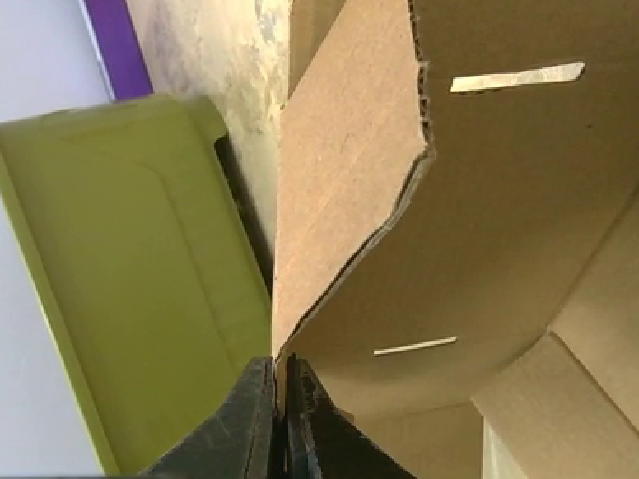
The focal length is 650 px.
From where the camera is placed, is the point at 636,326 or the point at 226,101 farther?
the point at 226,101

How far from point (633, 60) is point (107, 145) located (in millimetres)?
379

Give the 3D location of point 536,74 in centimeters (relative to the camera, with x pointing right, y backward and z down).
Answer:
(4.5, -13.9, -3.4)

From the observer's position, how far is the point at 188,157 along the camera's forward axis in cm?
47.7

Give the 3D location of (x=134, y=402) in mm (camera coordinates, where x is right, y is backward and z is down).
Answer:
(-124, -419, 109)

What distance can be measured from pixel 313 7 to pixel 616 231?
11.9cm

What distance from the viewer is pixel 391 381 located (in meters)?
0.228

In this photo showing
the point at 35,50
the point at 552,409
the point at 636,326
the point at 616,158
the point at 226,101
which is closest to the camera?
the point at 616,158

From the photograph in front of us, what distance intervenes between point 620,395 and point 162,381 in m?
0.305

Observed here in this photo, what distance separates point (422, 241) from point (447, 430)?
12.8 centimetres

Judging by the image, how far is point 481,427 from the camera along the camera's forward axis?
274 millimetres

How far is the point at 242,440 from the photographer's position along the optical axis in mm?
92

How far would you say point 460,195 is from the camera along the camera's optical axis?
0.527ft

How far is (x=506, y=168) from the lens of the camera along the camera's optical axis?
15.9 centimetres

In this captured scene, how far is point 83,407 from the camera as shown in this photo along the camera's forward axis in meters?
0.403

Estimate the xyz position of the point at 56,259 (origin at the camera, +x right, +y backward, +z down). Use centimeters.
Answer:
(-17.3, -41.8, 1.3)

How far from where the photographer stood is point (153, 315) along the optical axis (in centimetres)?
43.8

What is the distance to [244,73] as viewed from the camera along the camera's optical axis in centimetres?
42.9

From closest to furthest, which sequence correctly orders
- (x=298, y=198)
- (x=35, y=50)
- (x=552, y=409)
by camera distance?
(x=298, y=198) < (x=552, y=409) < (x=35, y=50)

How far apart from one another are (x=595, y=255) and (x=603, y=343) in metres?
0.030

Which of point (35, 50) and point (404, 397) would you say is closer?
point (404, 397)

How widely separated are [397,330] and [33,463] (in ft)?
1.895

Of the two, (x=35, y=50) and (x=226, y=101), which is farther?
(x=35, y=50)
